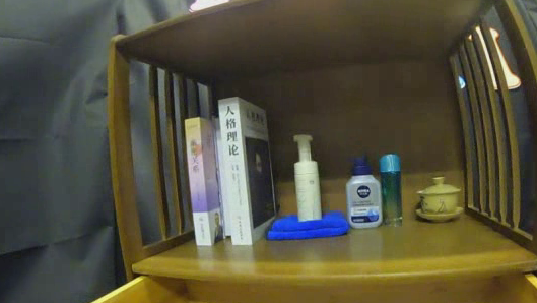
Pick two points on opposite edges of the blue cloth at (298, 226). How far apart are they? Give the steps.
Physical size ≈ 12.5 cm
Edge pixels: (271, 229), (347, 223)
Size in pixels = √((347 − 271)² + (229 − 223)²) = 76 px
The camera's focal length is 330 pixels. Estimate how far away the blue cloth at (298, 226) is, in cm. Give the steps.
Distance from the camera = focal length × physical size ÷ size in pixels = 330 × 12.5 ÷ 76 = 54.3 cm
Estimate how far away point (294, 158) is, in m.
0.682
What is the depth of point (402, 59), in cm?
57.4
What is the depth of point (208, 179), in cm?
53.5
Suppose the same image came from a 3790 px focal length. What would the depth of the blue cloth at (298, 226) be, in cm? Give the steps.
Distance from the camera = focal length × physical size ÷ size in pixels = 3790 × 12.5 ÷ 76 = 623.4 cm
